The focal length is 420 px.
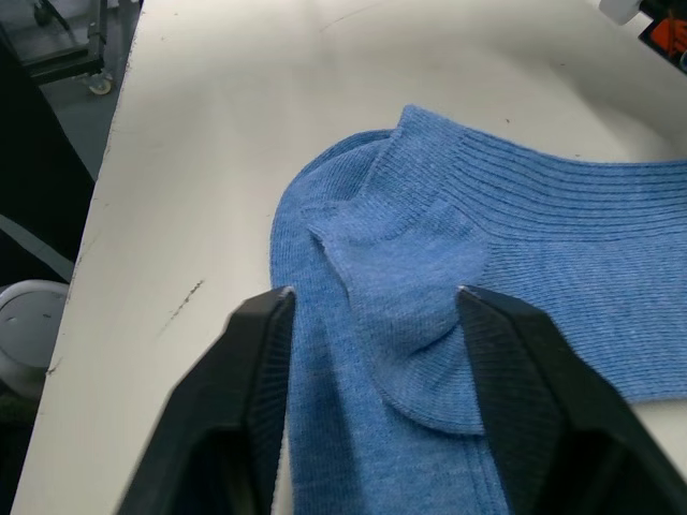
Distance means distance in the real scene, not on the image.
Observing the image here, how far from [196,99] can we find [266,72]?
3.6 cm

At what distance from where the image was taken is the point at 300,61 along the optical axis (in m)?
0.204

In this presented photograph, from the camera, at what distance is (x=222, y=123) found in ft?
0.599

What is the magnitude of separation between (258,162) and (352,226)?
60 mm

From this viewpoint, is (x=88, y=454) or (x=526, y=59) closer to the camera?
(x=88, y=454)

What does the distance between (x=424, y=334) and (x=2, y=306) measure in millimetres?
277

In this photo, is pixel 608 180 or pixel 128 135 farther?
pixel 128 135

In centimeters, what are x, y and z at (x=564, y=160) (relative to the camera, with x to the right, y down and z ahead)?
(7.5, -3.3, 13.9)

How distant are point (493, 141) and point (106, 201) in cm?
14.8

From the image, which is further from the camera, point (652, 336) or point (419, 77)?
point (419, 77)

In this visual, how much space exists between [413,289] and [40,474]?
11.2 cm

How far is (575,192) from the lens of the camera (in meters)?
0.136

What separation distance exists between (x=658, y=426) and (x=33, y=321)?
1.068 feet

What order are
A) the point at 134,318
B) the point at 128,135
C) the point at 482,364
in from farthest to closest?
the point at 128,135
the point at 134,318
the point at 482,364

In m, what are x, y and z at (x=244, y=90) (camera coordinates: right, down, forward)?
(-0.046, -0.078, 0.195)

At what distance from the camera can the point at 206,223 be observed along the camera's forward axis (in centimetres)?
15.1

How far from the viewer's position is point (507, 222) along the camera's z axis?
5.28 inches

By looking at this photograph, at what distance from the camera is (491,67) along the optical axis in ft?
0.609

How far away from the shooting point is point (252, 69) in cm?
20.4

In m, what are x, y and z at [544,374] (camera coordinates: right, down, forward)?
(0.030, 0.018, 0.062)

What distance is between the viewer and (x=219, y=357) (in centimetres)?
6.6

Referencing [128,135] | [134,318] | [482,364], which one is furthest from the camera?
[128,135]

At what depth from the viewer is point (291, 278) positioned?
0.127 meters
